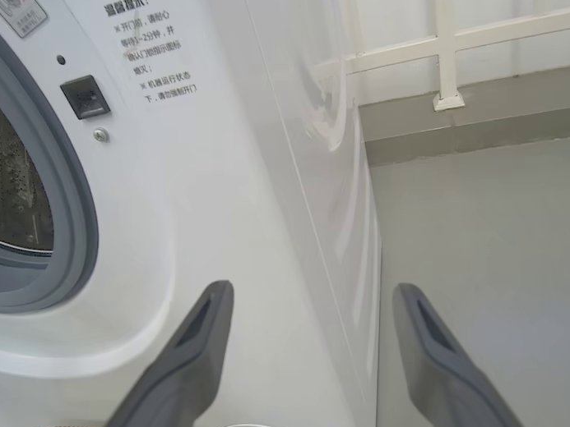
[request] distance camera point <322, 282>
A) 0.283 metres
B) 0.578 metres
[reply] A
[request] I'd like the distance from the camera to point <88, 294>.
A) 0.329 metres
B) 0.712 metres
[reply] A
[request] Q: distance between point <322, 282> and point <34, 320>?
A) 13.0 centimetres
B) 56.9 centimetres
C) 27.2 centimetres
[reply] C
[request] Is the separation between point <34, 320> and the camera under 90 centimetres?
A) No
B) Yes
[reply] B
